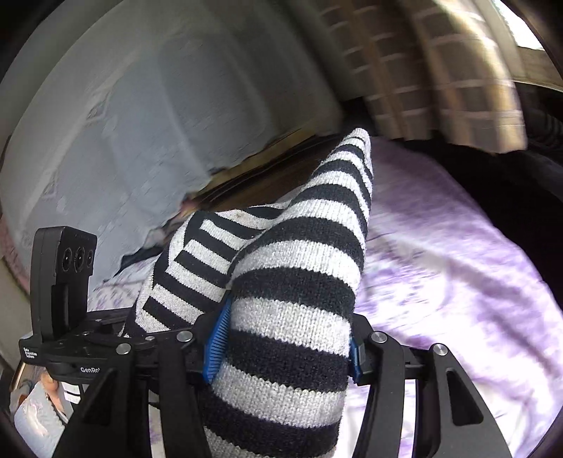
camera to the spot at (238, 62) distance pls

roughly 471 millimetres

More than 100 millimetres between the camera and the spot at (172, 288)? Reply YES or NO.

YES

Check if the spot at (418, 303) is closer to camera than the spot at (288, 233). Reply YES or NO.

NO

